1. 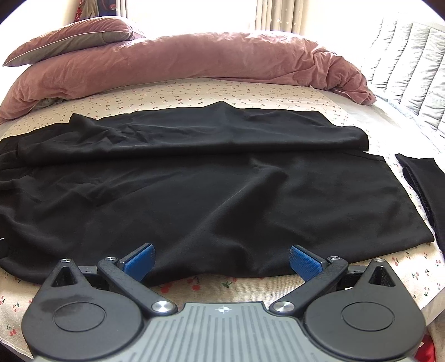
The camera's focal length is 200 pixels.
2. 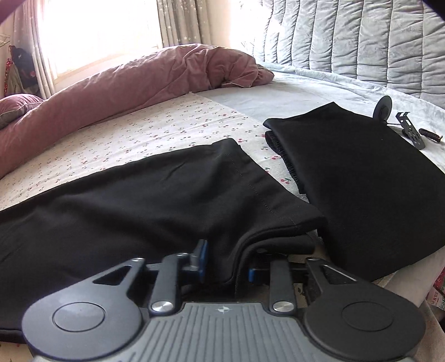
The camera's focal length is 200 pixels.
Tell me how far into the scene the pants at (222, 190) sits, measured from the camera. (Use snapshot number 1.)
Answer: 23.5 centimetres
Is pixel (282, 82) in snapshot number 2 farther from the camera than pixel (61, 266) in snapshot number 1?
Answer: yes
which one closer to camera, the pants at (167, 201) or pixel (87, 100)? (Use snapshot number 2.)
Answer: the pants at (167, 201)
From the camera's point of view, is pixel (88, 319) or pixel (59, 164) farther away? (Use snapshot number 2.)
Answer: pixel (59, 164)
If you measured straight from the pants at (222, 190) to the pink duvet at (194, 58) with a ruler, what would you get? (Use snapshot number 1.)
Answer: 53.6 centimetres
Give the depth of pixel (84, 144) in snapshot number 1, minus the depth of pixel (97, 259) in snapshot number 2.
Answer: 14.8 centimetres
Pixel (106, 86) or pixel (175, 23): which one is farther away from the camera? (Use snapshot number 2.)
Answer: pixel (175, 23)
